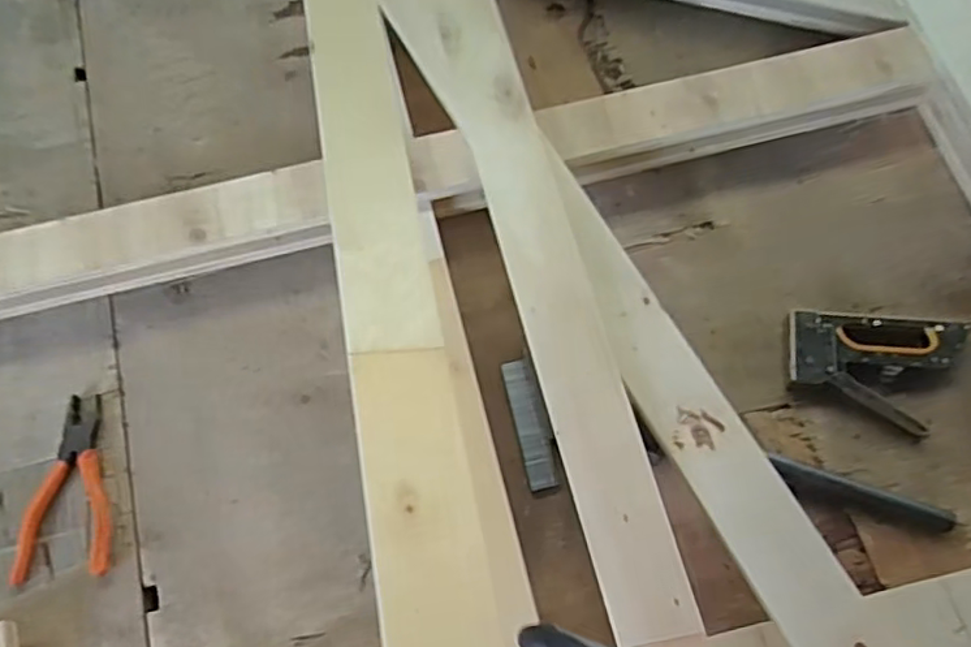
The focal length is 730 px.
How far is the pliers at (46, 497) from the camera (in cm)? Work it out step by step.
Opposite edges: (95, 395), (95, 577)
Physical size parallel to the image plane ≈ 18.1 cm
Apparent size = 577 − 395 = 182 px
Depth = focal length × physical size ÷ apparent size = 730 × 18.1 ÷ 182 = 72.6 cm
